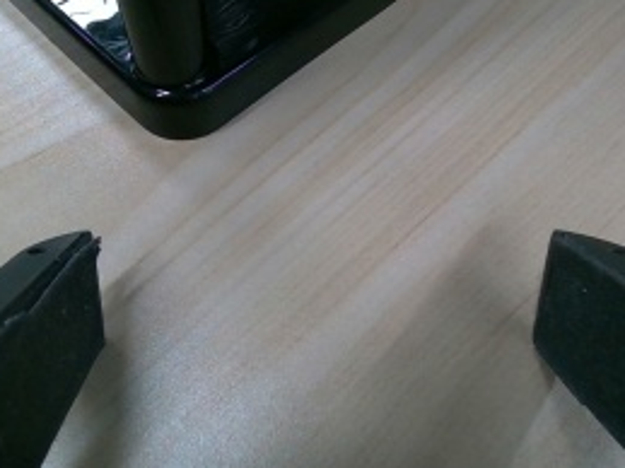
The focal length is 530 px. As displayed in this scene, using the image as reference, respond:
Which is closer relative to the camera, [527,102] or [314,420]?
[314,420]

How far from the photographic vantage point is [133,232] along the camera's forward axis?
0.354ft

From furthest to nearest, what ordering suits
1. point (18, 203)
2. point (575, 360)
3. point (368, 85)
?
point (368, 85)
point (18, 203)
point (575, 360)

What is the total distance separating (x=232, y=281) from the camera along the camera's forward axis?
10.5cm

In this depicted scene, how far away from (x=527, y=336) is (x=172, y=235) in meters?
0.07

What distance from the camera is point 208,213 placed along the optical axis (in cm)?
11.2

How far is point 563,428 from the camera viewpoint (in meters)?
0.10

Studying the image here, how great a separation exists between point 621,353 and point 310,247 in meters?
0.06

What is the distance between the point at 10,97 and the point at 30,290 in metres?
0.08

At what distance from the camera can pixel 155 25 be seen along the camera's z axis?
100 millimetres

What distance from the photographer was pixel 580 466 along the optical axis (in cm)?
9.6

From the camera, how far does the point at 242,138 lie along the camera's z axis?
0.397 ft

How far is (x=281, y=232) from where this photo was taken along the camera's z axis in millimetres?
111

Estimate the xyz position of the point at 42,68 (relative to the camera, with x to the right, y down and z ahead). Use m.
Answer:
(-0.068, -0.042, 0.126)

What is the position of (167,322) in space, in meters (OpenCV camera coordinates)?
(-0.028, 0.017, 0.100)

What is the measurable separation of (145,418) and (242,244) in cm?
3.8

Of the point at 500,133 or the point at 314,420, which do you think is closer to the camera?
the point at 314,420

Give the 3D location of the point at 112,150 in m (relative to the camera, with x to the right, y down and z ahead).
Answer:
(-0.046, -0.019, 0.117)

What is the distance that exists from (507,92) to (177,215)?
0.09 meters

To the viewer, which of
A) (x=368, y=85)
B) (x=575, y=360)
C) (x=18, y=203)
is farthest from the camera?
(x=368, y=85)

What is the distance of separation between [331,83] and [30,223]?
0.08 metres

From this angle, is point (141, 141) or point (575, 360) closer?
point (575, 360)

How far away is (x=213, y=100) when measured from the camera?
0.11 m
